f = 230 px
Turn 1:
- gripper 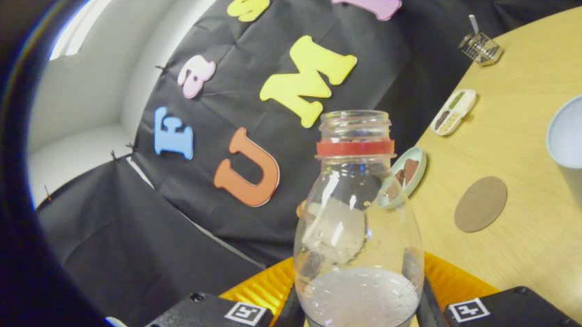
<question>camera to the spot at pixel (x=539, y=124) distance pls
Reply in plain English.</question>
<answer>0.165 m or so.</answer>
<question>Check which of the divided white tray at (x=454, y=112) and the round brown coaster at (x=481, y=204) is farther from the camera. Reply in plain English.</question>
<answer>The divided white tray, by depth.</answer>
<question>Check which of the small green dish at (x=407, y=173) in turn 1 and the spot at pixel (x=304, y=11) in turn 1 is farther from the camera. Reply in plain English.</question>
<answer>That's the spot at pixel (x=304, y=11) in turn 1.</answer>
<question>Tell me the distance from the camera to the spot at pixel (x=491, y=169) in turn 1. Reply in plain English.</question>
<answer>0.236 m.</answer>
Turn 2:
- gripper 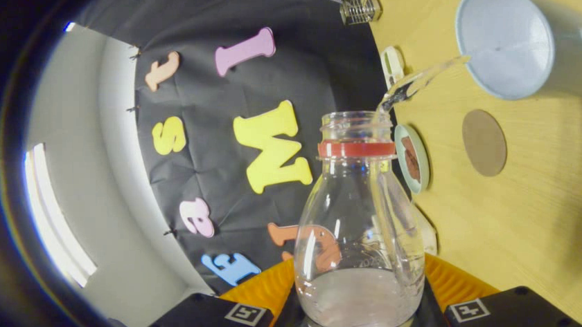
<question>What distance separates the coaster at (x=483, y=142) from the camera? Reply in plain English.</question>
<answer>That's 0.199 m.</answer>
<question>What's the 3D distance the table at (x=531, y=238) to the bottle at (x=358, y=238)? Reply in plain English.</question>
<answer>0.215 m or so.</answer>
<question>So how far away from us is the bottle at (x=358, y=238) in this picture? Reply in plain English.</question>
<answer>About 0.077 m from the camera.</answer>
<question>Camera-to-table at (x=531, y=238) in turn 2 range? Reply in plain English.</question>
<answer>The depth is 0.115 m.</answer>
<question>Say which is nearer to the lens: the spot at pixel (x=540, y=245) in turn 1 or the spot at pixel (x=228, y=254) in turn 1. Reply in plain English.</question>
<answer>The spot at pixel (x=540, y=245) in turn 1 sits closer.</answer>
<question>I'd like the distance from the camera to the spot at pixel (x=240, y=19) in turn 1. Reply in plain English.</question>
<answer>I'd say 0.891 m.</answer>
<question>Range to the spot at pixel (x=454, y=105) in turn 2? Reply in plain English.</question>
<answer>Depth: 0.259 m.</answer>
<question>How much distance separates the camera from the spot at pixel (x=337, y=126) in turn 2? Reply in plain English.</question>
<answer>It's 0.084 m away.</answer>
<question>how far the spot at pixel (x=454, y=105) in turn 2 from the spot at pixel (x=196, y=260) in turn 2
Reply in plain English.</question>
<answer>My estimate is 1.515 m.</answer>
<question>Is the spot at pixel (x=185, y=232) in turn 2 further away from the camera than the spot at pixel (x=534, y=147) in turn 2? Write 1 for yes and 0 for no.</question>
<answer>1</answer>
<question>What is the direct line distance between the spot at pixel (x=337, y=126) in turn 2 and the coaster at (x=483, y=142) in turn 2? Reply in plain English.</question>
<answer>roughly 0.240 m</answer>
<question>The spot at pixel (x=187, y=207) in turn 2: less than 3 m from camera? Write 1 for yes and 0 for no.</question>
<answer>1</answer>
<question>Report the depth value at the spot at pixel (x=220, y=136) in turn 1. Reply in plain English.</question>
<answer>Close to 0.988 m.</answer>
